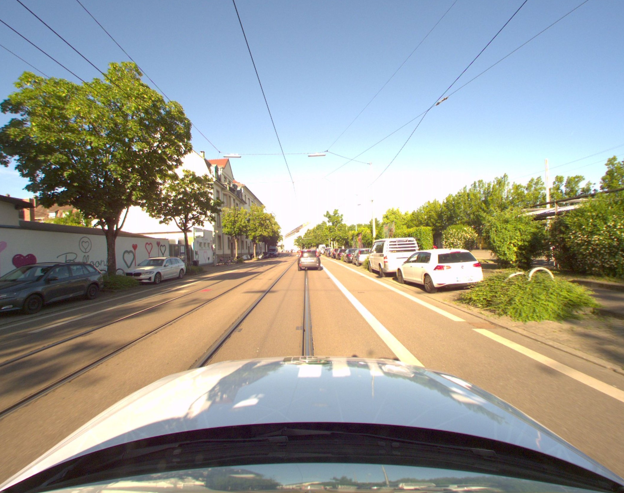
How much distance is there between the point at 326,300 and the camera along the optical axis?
844 cm

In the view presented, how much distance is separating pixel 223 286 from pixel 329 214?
37.1 m

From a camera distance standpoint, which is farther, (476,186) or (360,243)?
(476,186)

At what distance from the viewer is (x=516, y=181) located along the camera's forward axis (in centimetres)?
3969

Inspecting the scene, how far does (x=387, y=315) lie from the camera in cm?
673

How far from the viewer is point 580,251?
358 inches

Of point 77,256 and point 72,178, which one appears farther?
point 77,256

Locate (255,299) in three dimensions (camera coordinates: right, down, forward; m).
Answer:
(-1.77, 1.64, 8.87)

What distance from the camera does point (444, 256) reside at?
9.59 metres

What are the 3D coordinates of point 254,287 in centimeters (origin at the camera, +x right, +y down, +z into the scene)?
(-240, 167, 1176)

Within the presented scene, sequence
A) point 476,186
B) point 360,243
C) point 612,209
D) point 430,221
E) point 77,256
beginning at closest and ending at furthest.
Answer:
point 612,209
point 77,256
point 360,243
point 476,186
point 430,221

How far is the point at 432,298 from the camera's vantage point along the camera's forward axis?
910 cm

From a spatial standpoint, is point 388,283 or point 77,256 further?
point 77,256

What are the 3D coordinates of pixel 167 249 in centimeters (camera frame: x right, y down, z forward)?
(-1265, 24, 2466)

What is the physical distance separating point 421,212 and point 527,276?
59.8m

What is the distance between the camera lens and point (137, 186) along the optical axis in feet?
43.4

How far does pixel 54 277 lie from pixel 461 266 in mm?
13245

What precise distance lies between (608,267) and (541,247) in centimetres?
255

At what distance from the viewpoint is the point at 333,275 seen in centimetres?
1646

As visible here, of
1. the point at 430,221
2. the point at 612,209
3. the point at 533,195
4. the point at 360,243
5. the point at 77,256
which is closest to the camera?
the point at 612,209

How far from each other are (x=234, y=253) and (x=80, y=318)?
3983 cm

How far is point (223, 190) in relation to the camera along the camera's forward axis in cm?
4210

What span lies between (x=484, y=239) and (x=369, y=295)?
669cm
